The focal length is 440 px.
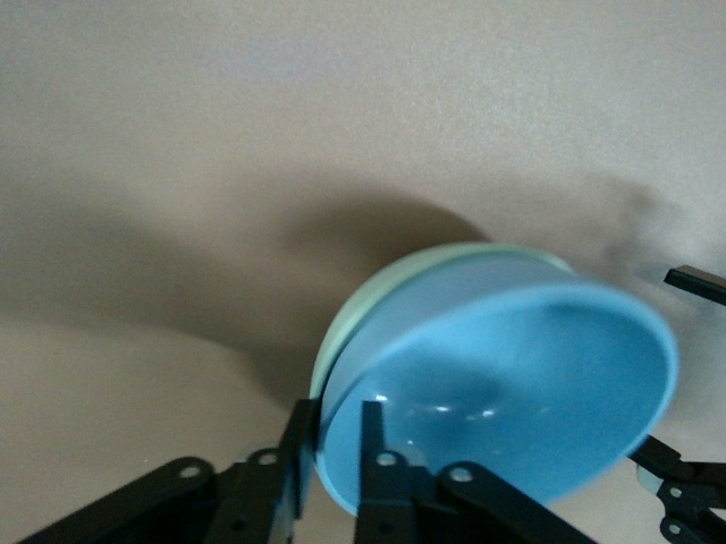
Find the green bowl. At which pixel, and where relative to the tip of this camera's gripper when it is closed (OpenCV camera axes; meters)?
(369,304), offset (0.011, -0.052, 0.001)

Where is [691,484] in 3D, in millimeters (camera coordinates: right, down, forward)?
(159, 102, 213)

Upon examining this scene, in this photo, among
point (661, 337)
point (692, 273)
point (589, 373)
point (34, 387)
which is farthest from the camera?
point (692, 273)

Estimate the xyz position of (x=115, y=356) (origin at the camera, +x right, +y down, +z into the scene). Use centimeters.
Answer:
(-11.9, 3.8, 20.6)

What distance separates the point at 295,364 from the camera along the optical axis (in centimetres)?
22.6

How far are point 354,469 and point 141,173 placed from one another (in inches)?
5.60

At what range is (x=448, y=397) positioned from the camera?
20.2cm

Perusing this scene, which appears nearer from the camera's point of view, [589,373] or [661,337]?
[661,337]

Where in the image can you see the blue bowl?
(511, 385)

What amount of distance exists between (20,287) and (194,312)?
0.231 ft

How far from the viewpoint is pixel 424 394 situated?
201 millimetres

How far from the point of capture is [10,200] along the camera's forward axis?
0.170 meters

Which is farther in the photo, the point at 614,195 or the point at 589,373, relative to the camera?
the point at 614,195

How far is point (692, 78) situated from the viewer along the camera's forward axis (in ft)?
0.641

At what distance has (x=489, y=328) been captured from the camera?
0.188 metres

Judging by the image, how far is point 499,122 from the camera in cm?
18.9

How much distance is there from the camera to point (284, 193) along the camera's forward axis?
187 millimetres

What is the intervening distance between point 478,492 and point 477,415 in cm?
10.3

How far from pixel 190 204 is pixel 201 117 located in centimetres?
3.6
